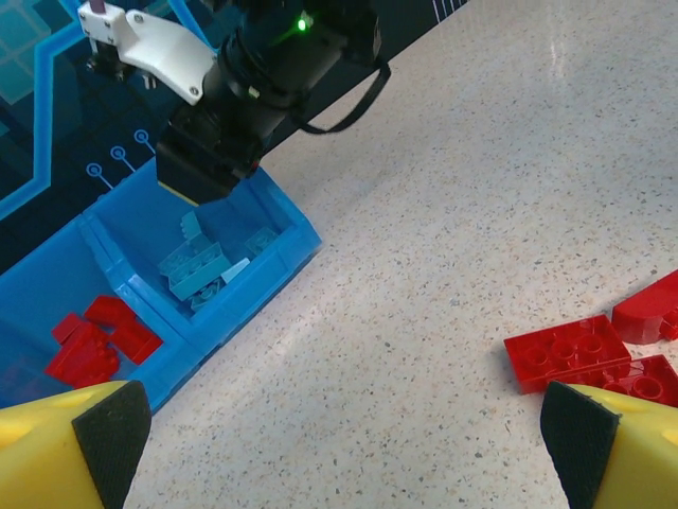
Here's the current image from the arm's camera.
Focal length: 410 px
### Left or right: which way must the jaws travel to line up with the bin at (285, 249)? Reply in plain English.
With the gripper as reference, the bin at (285, 249) sits to the left.

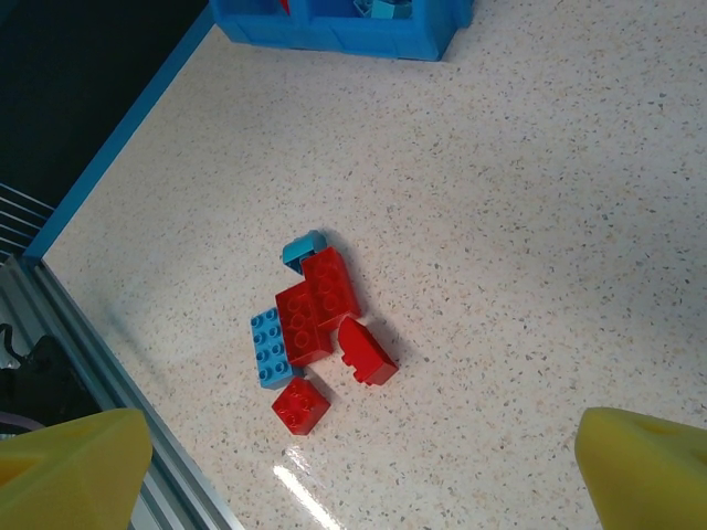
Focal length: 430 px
### Left or right: which way must the jaws travel to line up with the bin at (343, 28)? Reply in plain English.
With the gripper as reference, the bin at (343, 28) sits to the left.

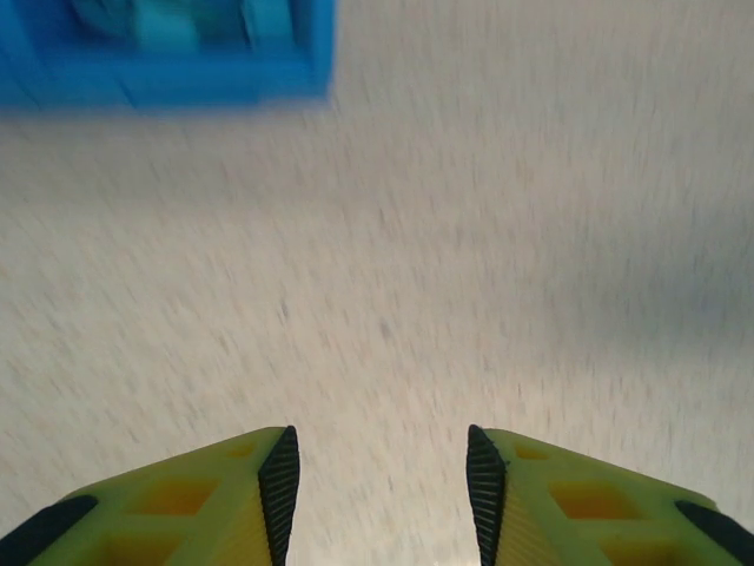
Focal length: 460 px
### Left or right: which way must the jaws travel to line up with the bin at (166, 74)? Reply in plain English.
With the gripper as reference, the bin at (166, 74) sits to the left.

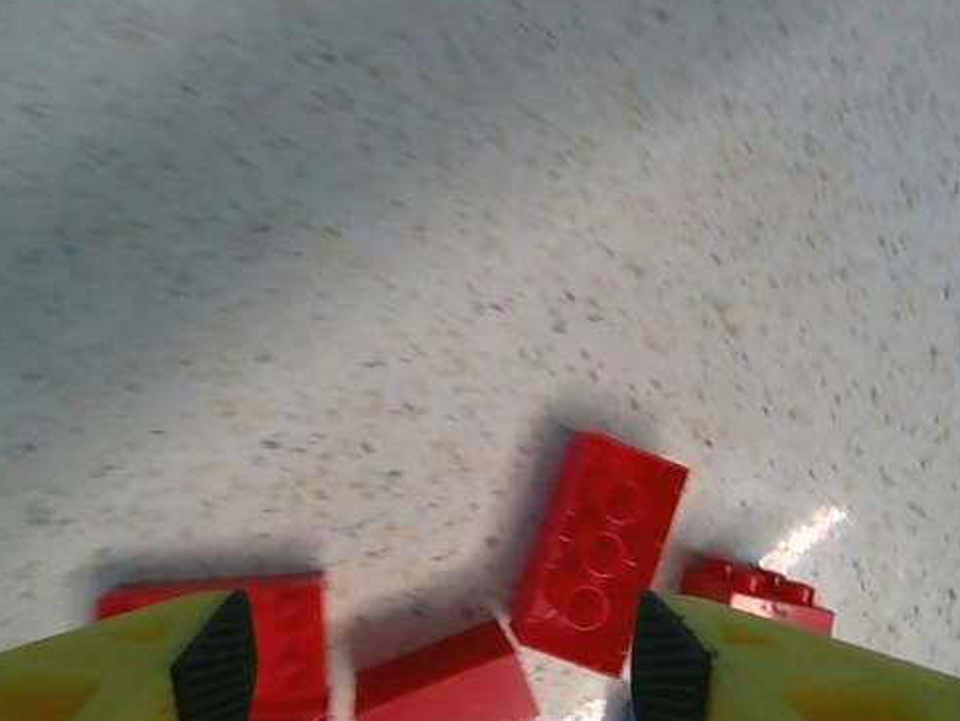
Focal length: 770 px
### Left or right: which way must the jaws travel to line up with the longer red brick at (601, 522)? Reply in plain English.
With the gripper as reference, the longer red brick at (601, 522) sits to the right.

